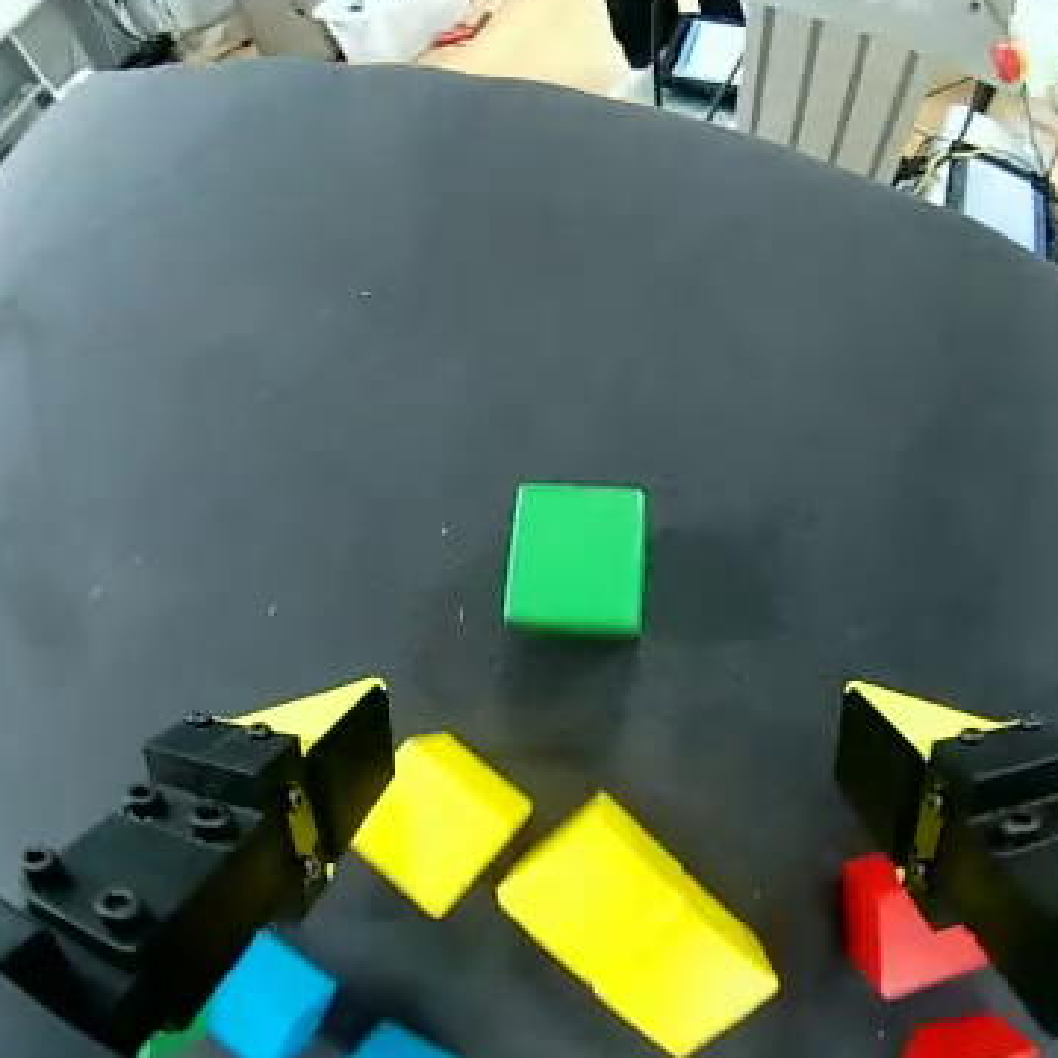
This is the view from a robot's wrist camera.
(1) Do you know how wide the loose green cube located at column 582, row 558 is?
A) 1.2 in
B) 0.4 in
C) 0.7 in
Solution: A)
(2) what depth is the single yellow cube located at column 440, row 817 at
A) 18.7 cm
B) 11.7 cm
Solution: B)
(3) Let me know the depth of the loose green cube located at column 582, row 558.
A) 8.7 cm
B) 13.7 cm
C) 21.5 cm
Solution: B)
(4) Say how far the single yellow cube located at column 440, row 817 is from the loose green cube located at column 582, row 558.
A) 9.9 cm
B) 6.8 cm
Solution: B)
